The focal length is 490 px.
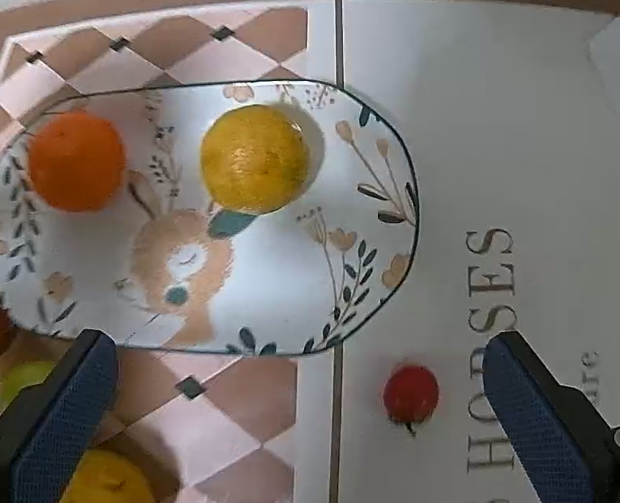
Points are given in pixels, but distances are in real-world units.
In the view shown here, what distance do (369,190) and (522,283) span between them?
0.105 meters

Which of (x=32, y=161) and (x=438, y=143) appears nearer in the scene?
(x=32, y=161)

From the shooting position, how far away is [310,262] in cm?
27.1

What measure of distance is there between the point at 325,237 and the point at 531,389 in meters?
0.193

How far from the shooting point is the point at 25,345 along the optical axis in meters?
0.281

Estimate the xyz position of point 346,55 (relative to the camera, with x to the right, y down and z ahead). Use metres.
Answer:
(0.025, -0.130, 0.307)

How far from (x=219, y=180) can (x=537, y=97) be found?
21.3cm

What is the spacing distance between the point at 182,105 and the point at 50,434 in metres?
0.244

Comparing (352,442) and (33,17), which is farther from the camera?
(33,17)

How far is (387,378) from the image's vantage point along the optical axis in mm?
262

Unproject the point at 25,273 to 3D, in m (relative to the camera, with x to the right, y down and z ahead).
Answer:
(-0.182, 0.018, 0.277)

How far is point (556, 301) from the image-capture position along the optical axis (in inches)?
10.32

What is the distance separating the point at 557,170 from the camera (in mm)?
279

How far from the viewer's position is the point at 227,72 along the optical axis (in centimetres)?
31.2

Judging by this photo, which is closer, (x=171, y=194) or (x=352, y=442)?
(x=352, y=442)

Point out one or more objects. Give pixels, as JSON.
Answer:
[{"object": "green fruit", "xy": [25, 381]}]

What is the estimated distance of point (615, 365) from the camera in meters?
0.250

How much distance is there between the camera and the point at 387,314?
26.9cm
